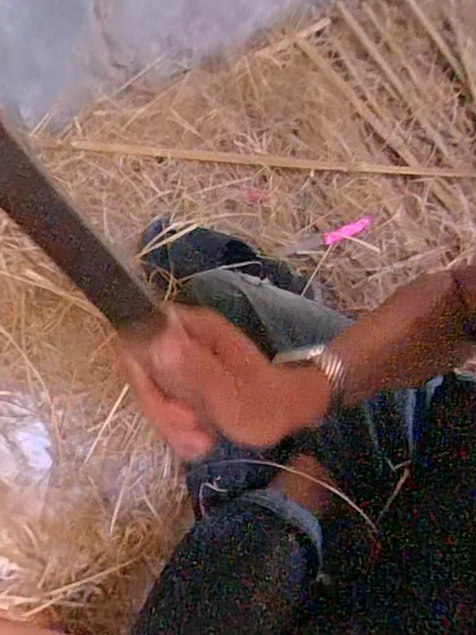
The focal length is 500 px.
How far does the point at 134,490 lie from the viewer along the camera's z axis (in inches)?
26.24

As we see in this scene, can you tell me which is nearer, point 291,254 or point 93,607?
point 93,607

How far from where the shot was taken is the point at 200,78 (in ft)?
3.076

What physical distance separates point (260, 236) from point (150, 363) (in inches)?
21.79

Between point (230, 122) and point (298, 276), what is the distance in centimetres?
32.3

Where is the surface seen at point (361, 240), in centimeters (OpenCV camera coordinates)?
(20.2, -12.7, 81.9)

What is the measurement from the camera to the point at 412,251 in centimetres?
81.6

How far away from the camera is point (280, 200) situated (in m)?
0.858

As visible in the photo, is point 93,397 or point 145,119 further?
point 145,119

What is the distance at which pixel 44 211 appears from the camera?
224 mm

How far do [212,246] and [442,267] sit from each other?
370 mm

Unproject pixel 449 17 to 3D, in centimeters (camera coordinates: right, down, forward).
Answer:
(45.3, -64.3, 106.7)

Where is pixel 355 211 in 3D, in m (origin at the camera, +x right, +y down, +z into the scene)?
(0.200, -0.180, 0.848)

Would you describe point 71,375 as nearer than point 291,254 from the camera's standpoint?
Yes

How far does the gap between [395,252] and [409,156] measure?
0.202 meters

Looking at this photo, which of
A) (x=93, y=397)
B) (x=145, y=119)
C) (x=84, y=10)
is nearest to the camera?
(x=93, y=397)

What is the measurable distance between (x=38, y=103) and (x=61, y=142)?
7.0 cm

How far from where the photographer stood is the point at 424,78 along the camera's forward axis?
95.5 centimetres

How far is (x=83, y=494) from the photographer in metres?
0.661

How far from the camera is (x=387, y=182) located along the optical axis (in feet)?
2.841

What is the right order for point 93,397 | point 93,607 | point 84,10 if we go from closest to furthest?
1. point 93,607
2. point 93,397
3. point 84,10

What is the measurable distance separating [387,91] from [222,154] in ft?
1.142

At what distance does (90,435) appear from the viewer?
27.31 inches
